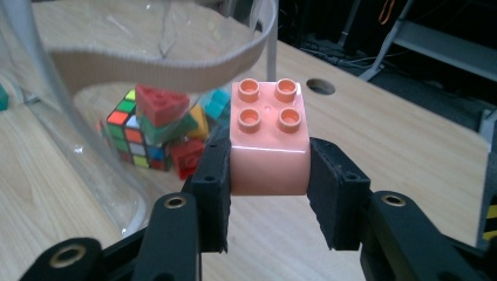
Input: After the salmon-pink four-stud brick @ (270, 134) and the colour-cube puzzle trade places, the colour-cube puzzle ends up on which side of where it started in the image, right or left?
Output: right
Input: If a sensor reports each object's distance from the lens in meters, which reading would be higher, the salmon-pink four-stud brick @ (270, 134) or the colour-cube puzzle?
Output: the colour-cube puzzle
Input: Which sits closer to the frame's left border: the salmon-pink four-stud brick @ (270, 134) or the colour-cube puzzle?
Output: the colour-cube puzzle
